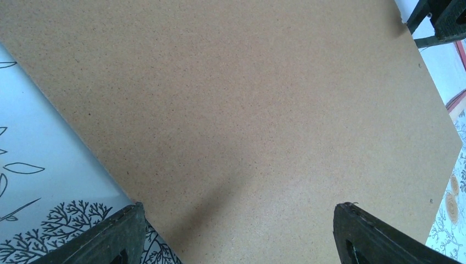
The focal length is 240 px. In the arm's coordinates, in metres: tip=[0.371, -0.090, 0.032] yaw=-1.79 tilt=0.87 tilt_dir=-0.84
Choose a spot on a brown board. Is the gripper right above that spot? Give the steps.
Brown board: pixel (253, 108)
Spot straight below the gripper: (211, 212)
Offset right in the image ~ 0.024 m
Offset up in the image ~ 0.055 m
Image right, in the arm's axes = (cos(yaw), sin(yaw)) = (cos(-1.79), sin(-1.79)) = (-0.217, -0.976)
Image up, in the arm's axes = (-sin(yaw), cos(yaw)) = (0.976, -0.217)
Move = offset right * image right + offset up * image up = 0.024 * (-0.217, -0.976) + 0.055 * (0.976, -0.217) = (0.048, -0.035) m
New position = tip + move = (0.371, -0.090) + (0.048, -0.035) = (0.419, -0.125) m
Length of the move = sqrt(0.048**2 + (-0.035)**2) = 0.059 m
Lined up (within 0.02 m)? 0.059 >= 0.02, so no
